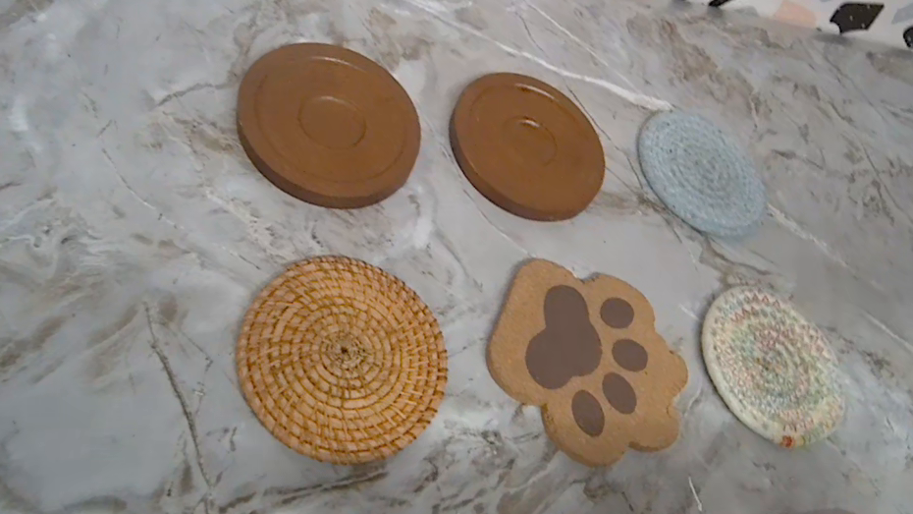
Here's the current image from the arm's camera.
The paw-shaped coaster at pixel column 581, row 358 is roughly 12.5 centimetres across.
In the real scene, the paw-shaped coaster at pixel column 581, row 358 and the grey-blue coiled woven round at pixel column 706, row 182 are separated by 19.0 centimetres, point to point.
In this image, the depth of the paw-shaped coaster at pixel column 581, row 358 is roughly 38.0 centimetres.
